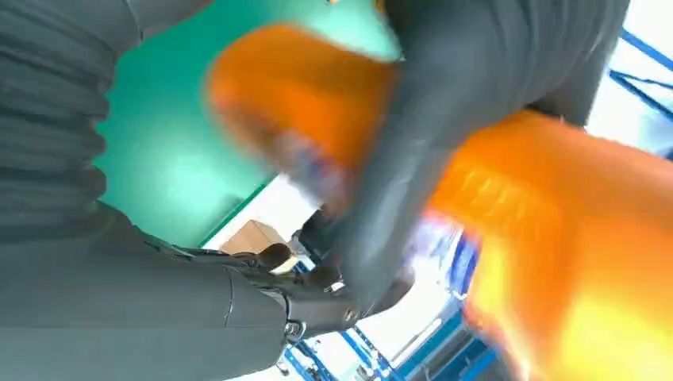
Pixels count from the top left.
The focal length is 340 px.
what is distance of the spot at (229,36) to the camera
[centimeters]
40
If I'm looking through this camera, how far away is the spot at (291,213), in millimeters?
1082
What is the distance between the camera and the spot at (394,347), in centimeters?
461
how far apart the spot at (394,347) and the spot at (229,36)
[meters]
4.87
